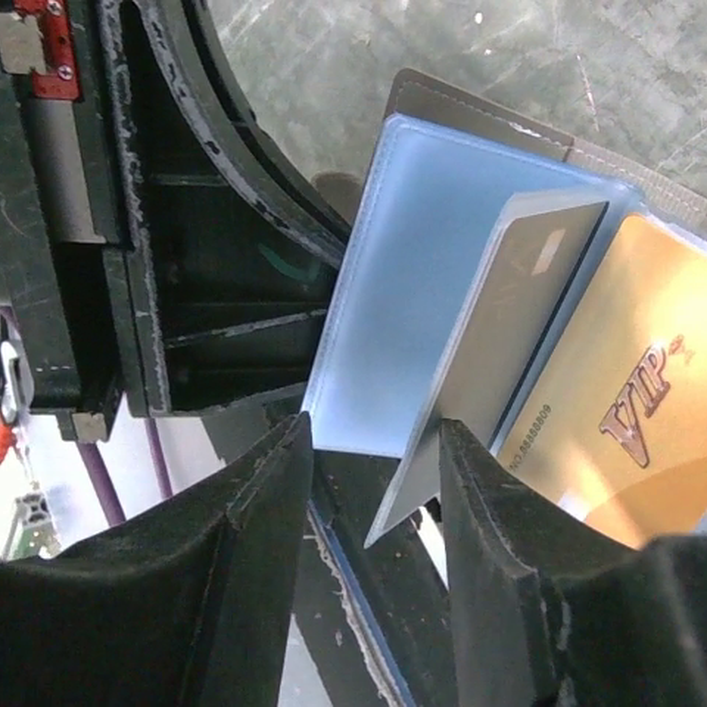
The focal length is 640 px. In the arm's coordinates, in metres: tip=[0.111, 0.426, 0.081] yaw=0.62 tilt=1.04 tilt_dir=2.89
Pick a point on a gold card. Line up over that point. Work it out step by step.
Gold card: pixel (687, 361)
Where the gripper would land: (420, 419)
Error right in the picture ≈ 0.050 m
Error up in the picture ≈ 0.017 m
Picture right, in the arm's axes = (cos(yaw), sin(yaw)) = (cos(0.62), sin(0.62)) = (0.814, 0.581)
Picture up, in the arm's axes = (-sin(yaw), cos(yaw)) = (-0.581, 0.814)
Move = error right × picture right + error up × picture up = 0.050 × (0.814, 0.581) + 0.017 × (-0.581, 0.814) = (0.031, 0.043) m
Goal = tip + move = (0.111, 0.426) + (0.031, 0.043) = (0.142, 0.469) m
Length of the move = √(0.031² + 0.043²) = 0.053 m
Lined up already (within 0.02 m)? 0.053 ≥ 0.02, so no
